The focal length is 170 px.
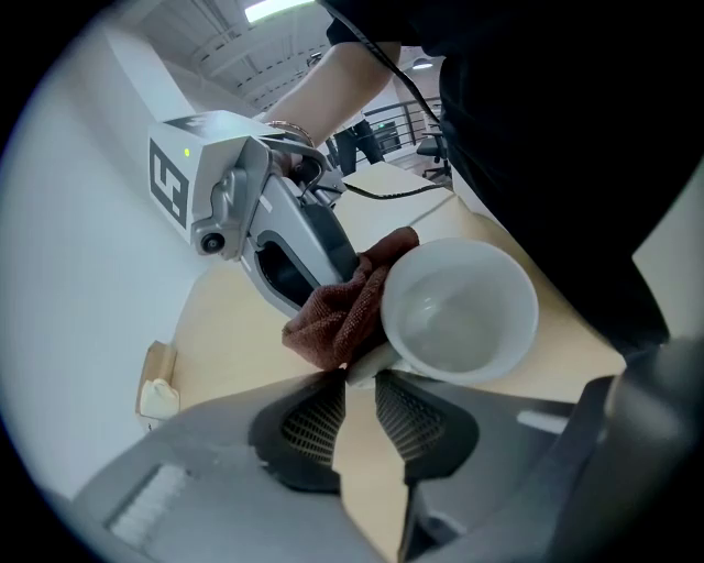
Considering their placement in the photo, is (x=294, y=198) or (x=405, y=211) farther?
(x=405, y=211)

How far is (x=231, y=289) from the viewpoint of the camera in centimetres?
40.0

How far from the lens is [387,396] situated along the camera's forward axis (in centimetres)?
9.4

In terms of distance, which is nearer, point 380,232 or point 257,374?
point 257,374

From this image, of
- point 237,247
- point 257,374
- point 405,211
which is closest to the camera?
point 237,247

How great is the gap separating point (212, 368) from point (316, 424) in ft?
1.144

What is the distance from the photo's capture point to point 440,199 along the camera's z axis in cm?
27.4

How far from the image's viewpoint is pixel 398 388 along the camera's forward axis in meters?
0.082

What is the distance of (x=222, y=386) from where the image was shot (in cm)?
22.4

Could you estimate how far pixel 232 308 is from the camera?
0.343 m

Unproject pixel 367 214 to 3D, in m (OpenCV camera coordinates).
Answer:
(0.029, -0.146, 0.338)

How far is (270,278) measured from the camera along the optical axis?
124mm

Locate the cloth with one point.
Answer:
[337, 313]

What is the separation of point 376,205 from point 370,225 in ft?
0.231

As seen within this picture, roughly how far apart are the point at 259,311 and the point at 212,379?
0.578ft

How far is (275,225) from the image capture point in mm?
96

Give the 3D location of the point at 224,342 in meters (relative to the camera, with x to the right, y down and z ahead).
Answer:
(-0.273, 0.126, 0.288)

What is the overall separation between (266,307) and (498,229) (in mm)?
409
